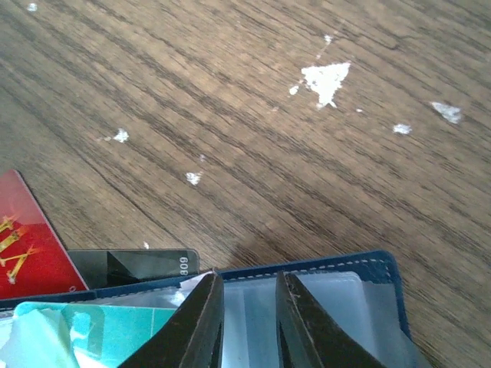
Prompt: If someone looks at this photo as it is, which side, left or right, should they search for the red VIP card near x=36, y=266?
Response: Left

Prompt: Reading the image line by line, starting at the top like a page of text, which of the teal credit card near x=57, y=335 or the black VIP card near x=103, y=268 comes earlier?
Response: The black VIP card

